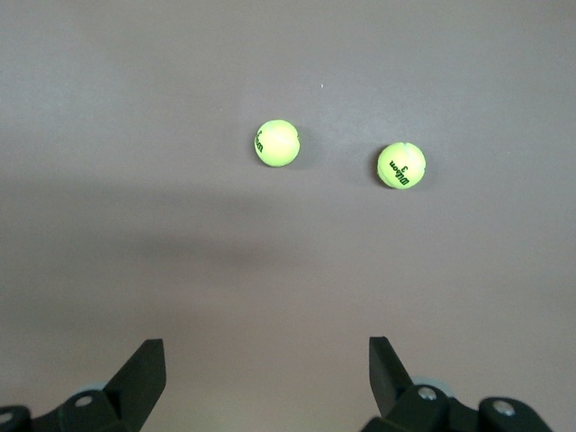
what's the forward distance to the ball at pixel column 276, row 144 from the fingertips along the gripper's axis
Approx. 13.3 in
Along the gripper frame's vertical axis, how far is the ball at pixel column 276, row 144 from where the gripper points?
Up 4.8 in
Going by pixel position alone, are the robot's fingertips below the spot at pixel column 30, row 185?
Yes
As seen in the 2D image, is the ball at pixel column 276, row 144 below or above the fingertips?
Above
